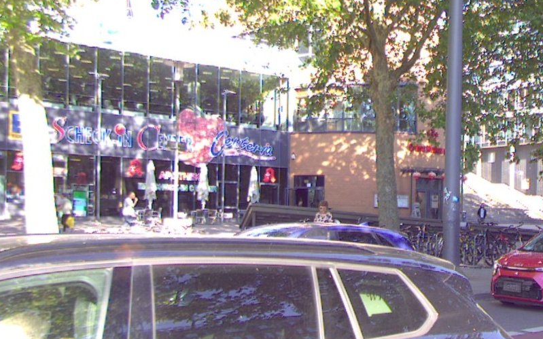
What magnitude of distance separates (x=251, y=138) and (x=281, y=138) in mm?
2223

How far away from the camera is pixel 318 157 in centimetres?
4596

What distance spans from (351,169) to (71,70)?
68.1 feet

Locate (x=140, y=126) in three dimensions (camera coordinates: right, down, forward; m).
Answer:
(-7.61, -2.41, 42.60)

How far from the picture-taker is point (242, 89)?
5129 centimetres

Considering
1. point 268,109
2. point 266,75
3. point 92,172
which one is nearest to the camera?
point 266,75

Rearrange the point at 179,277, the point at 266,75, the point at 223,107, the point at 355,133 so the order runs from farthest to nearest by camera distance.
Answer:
1. the point at 223,107
2. the point at 355,133
3. the point at 266,75
4. the point at 179,277

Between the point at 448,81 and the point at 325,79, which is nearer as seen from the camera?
the point at 448,81

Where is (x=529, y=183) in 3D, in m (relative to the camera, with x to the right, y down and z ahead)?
(29.75, 1.42, 74.51)

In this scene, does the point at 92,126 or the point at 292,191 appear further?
the point at 292,191

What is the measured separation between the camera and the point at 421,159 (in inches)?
1761

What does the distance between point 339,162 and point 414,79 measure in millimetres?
27216

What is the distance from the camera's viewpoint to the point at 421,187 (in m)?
44.5

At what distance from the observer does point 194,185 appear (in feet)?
144

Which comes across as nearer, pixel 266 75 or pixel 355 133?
pixel 266 75

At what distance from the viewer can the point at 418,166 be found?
43.2 meters

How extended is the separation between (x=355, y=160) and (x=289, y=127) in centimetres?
545

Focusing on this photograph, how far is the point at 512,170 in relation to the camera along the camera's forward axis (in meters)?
75.6

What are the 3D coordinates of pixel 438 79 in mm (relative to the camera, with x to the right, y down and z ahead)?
(4564, -2375, 18152)

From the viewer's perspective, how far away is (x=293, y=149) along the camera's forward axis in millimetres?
47126

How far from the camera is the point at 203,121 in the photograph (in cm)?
4454

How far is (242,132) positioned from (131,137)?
7263mm

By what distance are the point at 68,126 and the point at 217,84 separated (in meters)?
9.45
